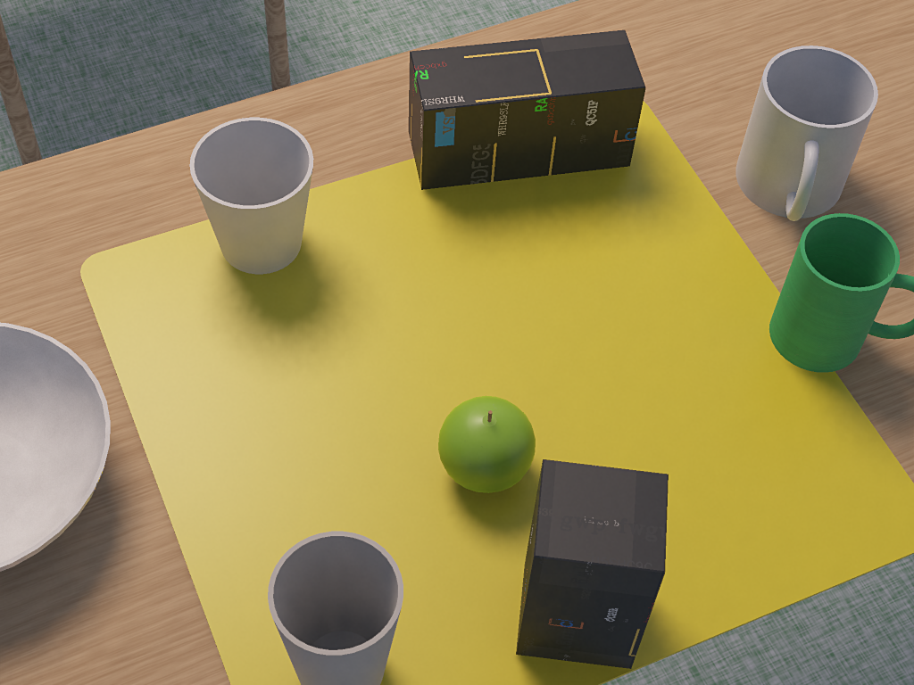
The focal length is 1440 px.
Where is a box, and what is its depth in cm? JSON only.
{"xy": [523, 108], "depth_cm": 106.1}
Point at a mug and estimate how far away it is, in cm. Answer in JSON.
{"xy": [801, 147], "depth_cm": 105.6}
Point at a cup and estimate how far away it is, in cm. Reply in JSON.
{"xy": [336, 607], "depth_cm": 87.7}
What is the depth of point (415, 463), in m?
0.975
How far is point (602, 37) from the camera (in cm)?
109.6
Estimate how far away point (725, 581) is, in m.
0.933
